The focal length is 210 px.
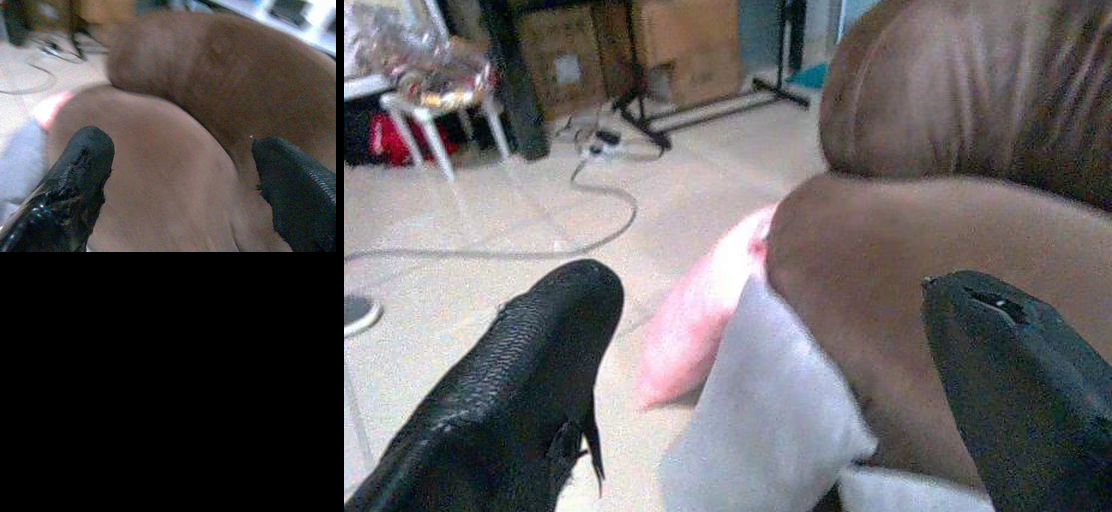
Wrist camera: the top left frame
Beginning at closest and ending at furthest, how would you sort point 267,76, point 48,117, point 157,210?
point 157,210 < point 267,76 < point 48,117

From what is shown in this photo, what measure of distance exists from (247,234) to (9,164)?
57.2 cm

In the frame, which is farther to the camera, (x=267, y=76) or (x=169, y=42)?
(x=169, y=42)

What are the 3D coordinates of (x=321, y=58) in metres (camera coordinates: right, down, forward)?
(0.422, -0.179, 0.586)

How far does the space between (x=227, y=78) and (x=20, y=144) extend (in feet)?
2.082

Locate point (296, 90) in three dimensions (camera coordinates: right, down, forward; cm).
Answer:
(34.2, -9.0, 56.5)

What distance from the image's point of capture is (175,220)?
0.463 m

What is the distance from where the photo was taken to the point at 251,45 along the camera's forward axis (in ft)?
2.225

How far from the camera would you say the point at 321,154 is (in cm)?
41.9

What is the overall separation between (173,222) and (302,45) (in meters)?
0.609

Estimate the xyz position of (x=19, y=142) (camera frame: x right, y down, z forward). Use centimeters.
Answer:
(-39.2, 5.1, 56.7)

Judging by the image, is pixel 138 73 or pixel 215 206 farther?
pixel 138 73

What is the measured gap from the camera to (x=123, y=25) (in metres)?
0.770

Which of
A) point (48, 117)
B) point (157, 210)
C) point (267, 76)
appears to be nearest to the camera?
point (157, 210)

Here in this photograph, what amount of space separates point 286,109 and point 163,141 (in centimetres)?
34.5

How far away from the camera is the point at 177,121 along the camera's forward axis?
0.744 metres

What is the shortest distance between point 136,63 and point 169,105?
198 millimetres

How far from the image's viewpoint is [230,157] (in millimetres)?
694

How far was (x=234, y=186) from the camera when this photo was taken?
60.4 cm

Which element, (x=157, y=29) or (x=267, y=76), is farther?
(x=157, y=29)

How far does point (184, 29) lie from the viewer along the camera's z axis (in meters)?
0.758

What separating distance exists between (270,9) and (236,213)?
3.246 ft

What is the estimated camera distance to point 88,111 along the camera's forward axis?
66.1 cm
